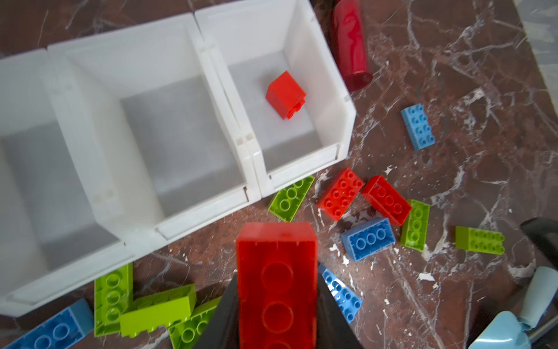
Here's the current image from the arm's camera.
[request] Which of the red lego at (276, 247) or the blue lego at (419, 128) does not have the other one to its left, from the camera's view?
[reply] The red lego.
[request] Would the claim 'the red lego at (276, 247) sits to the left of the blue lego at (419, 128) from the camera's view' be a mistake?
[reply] No.
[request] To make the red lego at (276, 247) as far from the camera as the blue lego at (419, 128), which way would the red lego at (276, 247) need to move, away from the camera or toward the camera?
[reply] Away from the camera.
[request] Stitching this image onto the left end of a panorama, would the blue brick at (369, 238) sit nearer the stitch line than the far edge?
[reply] Yes.
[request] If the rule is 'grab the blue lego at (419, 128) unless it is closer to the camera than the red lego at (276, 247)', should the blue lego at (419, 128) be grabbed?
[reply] Yes.
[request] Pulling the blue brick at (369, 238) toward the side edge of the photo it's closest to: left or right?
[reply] Right.
